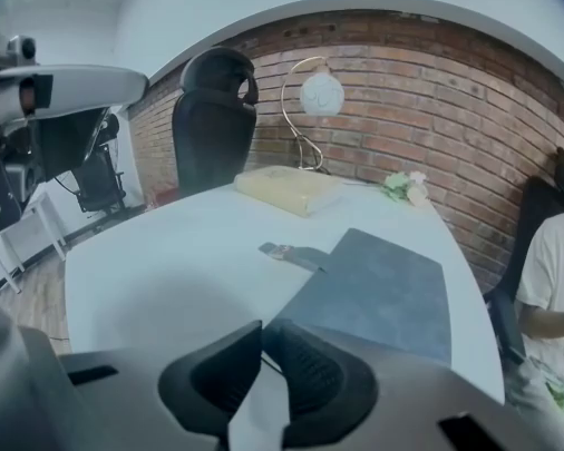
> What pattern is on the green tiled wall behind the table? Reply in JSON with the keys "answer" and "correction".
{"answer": null, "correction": "The wall behind the table is not green tile; it is reddish-brown brick."}
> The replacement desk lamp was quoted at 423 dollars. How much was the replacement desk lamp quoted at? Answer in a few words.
423 dollars
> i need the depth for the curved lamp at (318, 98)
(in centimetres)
40.8 centimetres
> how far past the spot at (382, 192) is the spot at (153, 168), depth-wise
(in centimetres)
104.9 centimetres
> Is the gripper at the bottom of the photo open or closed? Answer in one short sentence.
The gripper looks closed, or very nearly so.
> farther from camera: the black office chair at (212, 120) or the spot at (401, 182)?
The spot at (401, 182)
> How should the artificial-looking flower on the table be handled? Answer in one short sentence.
Grip it gently so the petals and leaves aren't crushed.
